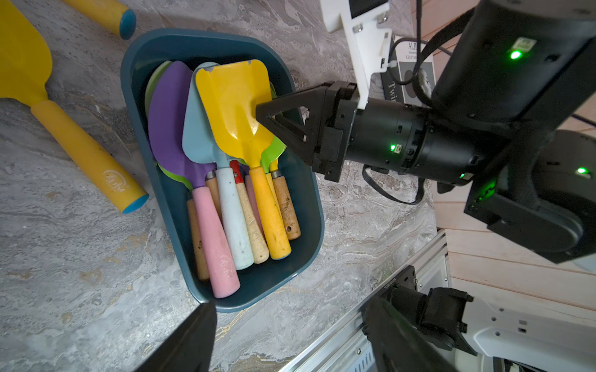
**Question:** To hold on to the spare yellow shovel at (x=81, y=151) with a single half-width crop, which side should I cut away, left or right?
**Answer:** right

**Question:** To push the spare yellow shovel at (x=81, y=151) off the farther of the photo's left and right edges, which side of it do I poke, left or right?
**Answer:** left

